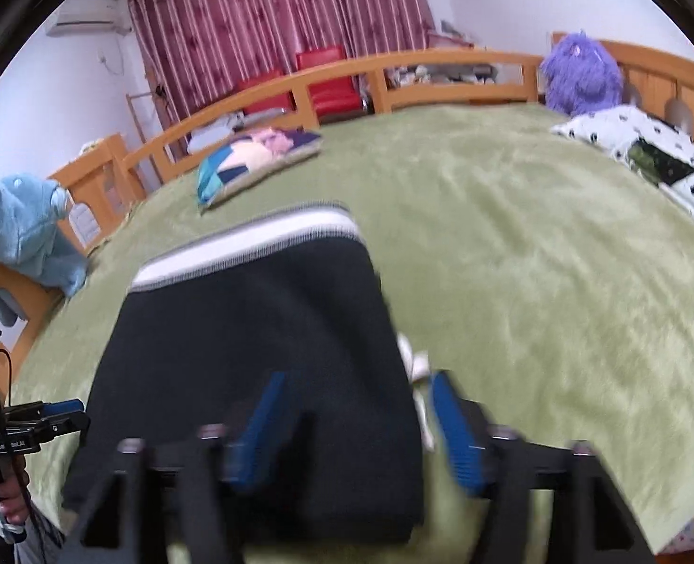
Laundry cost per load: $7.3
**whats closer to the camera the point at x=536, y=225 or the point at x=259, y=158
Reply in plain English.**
Going with the point at x=536, y=225.

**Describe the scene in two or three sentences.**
A folded black cloth item with a white band lies on a large bed with a green cover and a wooden frame. Plush toys and pillows sit around the edges of the bed, and blurry gripper jaws with blue pads are in the foreground. Red chairs and patterned curtains are in the background.

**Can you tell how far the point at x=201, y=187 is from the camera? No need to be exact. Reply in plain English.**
It's 63 cm away.

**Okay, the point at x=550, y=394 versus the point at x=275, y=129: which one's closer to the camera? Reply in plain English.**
The point at x=550, y=394 is closer to the camera.

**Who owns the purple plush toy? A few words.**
Can't tell from the photo.

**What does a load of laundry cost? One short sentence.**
A load of laundry costs $7.3.

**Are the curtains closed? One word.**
Yes

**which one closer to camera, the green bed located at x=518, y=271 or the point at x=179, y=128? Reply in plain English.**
The green bed located at x=518, y=271 is nearer.

